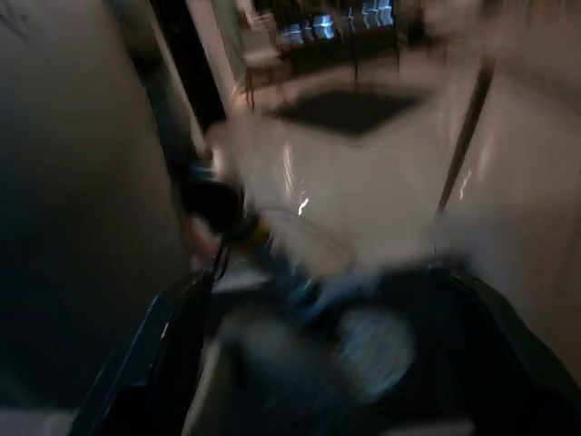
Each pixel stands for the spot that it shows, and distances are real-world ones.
Could you work out the distance between pixel column 267, row 235 and pixel column 536, row 380? Roughly is fine.
=> Looks like 44 centimeters.
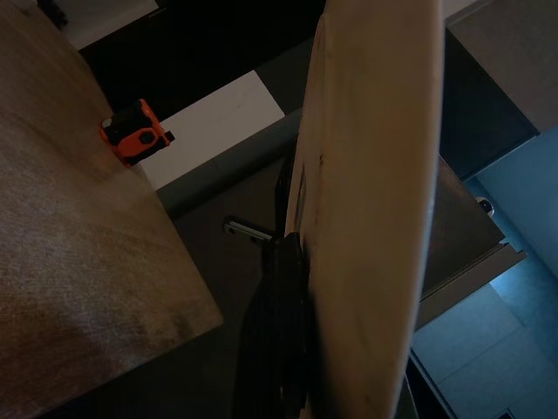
Could you work out the distance between pixel column 254, row 316 and pixel column 23, row 106? Roughly is fine.
=> Looks like 39 centimeters.
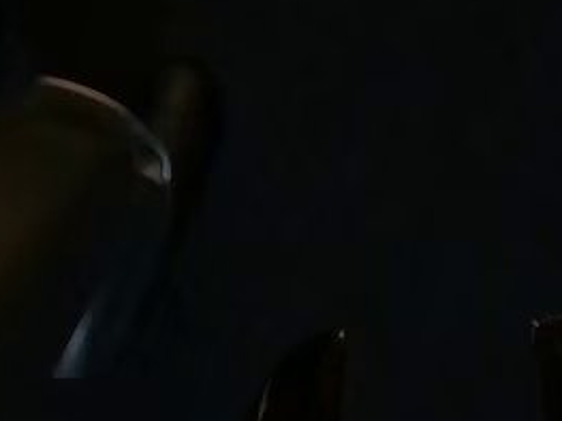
Could you work out the distance between pixel column 366, row 50 and pixel column 513, row 82? Roughly is fine.
=> Looks like 11 centimeters.
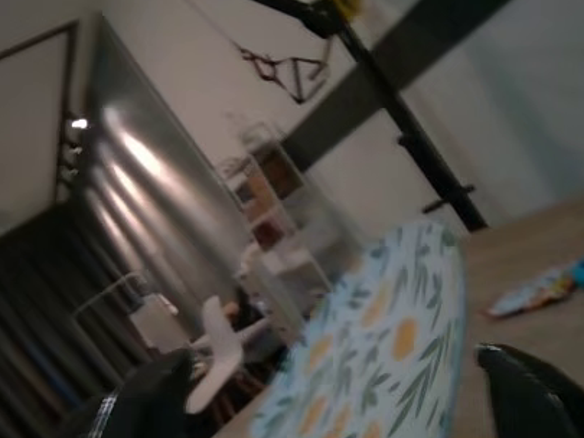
Could you work out the distance between pixel column 372, row 369 and pixel column 518, row 368? Roughly is fine.
=> Looks like 10 centimeters.
